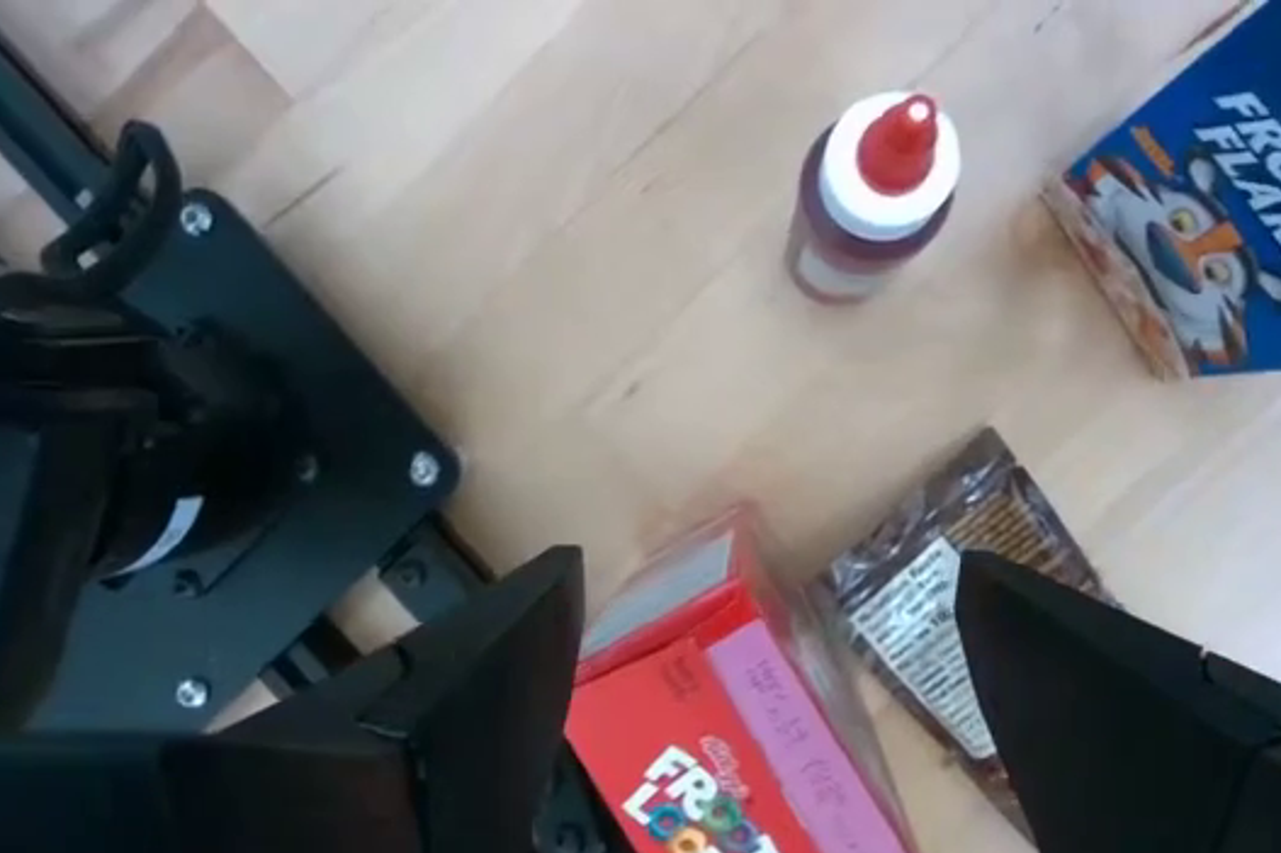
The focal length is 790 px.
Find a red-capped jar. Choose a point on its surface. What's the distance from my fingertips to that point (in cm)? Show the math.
Where the fingertips would meet: at (768, 583), depth ≈ 11.0 cm
Red-capped jar: at (878, 168), depth ≈ 15.4 cm
Ahead = object depth - fingertip depth = 15.4 - 11.0 = 4.4 cm
Right of the fingertips ≈ 2.6 cm
Down from the fingertips ≈ -7.3 cm
Total distance = √(ahead² + right² + down²) = √(4.4² + 2.6² + (-7.3)²) = 8.9 cm
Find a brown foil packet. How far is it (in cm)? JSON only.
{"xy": [975, 509], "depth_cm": 25.2}
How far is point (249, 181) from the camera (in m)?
0.266
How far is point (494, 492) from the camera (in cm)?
26.5
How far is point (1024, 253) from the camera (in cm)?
24.9
